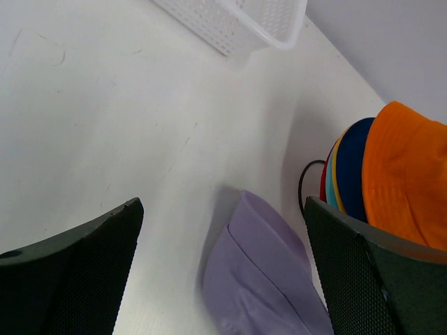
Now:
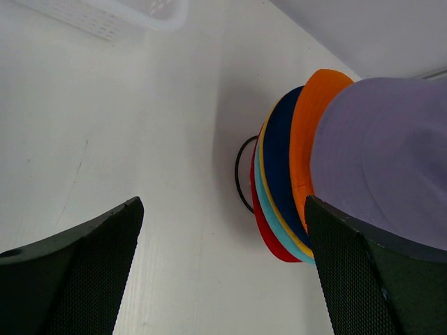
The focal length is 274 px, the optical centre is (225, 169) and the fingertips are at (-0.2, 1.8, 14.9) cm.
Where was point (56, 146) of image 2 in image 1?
[175, 119]
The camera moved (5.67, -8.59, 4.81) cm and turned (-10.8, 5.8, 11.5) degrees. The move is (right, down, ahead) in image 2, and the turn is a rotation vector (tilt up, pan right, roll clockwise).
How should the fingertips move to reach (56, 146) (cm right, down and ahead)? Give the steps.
Match in image 1: (175, 119)
Lens distortion: small
Corrected for the turn = (175, 119) rotated by (10.8, -5.8, -11.5) degrees = (127, 76)
Shift in x = 127 - 56 = 71 px
Pixels from centre = 127 - 225 = -98 px
Depth = (focal length · move right - pixels from centre · move ahead) / shift = (274 · 5.67 - (-98) · 4.81) / 71 = (1553.58 - (-471.38)) / 71 = 2024.96 / 71 = 28.5 cm
Right of the camera ≈ -17.9 cm
Down from the camera ≈ -2.5 cm
Offset = (right, down, depth) - fingertips = (-17.9, -2.5, 28.5) - (-0.2, 1.8, 14.9) = (-17.7, -4.3, 13.6) cm
Between the fingers? no
